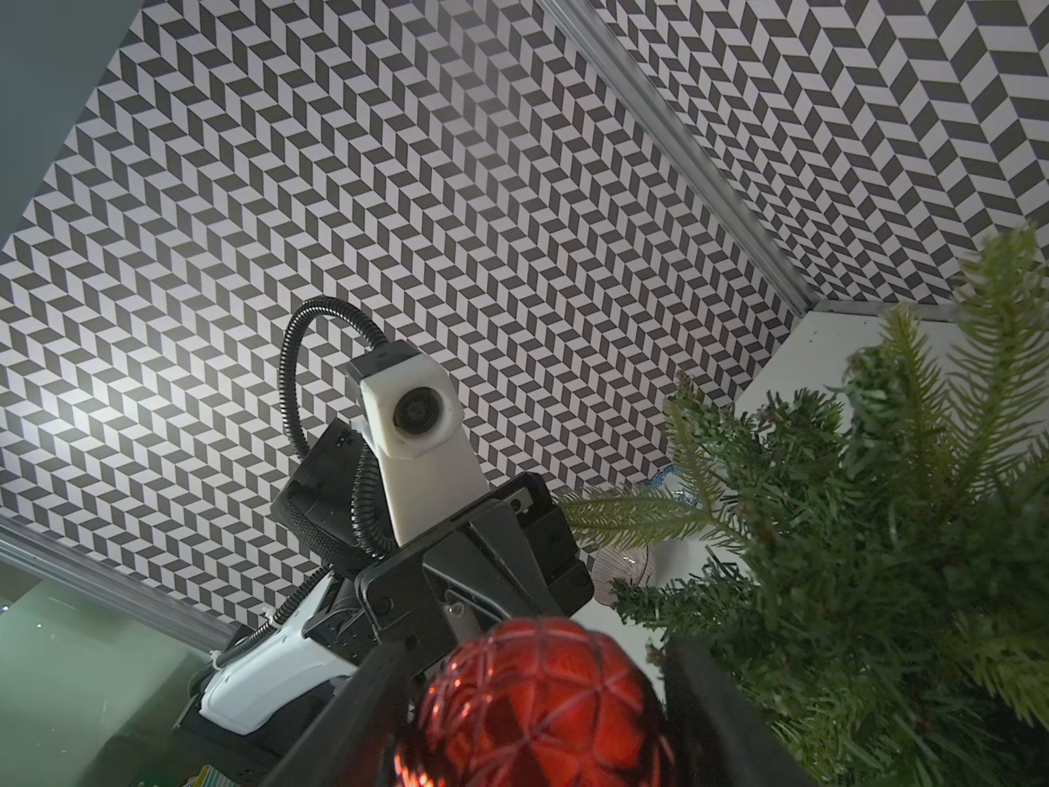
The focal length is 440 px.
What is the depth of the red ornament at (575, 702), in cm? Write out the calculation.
True size ≈ 4.3 cm
Edges: (421, 702), (658, 702)
Apparent size = 658 - 421 = 237 px
Depth = focal length * true size / apparent size = 440 * 4.3 / 237 = 8.0 cm
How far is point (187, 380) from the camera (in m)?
0.630
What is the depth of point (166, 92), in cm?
54.1
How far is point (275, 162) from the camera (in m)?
0.579
